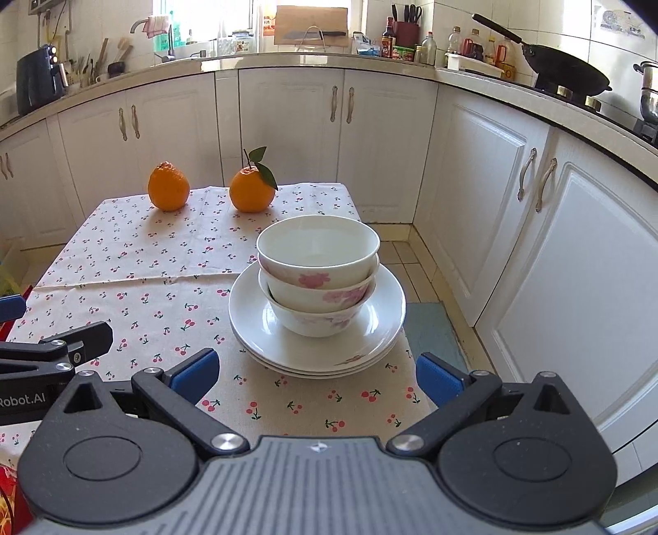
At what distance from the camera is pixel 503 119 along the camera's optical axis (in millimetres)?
633

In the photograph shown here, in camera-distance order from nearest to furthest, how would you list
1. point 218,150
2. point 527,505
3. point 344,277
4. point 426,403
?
point 527,505 < point 344,277 < point 426,403 < point 218,150

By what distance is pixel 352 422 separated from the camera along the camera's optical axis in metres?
0.255

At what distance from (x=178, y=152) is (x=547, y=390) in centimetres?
127.8

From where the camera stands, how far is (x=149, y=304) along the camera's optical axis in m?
0.350

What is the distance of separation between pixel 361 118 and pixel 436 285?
0.717m

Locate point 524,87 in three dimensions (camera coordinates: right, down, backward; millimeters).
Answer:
(478, -451, -480)

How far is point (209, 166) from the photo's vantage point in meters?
1.103

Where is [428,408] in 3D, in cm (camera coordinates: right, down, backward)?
(10.6, 12.1, -26.5)

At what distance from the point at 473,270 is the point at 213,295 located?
828mm

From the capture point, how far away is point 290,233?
299 mm

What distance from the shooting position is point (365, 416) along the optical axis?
10.19 inches

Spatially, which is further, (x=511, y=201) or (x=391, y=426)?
(x=511, y=201)

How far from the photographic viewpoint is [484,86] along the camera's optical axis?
628 millimetres

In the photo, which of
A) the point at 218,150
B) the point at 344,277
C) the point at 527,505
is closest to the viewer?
the point at 527,505

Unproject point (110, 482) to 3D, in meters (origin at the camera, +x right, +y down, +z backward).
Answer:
(-0.035, 0.034, -0.034)

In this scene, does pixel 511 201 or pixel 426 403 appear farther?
pixel 511 201

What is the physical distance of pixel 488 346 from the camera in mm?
824

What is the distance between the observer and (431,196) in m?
1.173

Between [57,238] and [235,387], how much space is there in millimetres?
1628

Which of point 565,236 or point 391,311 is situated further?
point 565,236

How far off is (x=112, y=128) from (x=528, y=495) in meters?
1.391

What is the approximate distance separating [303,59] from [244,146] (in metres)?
0.405
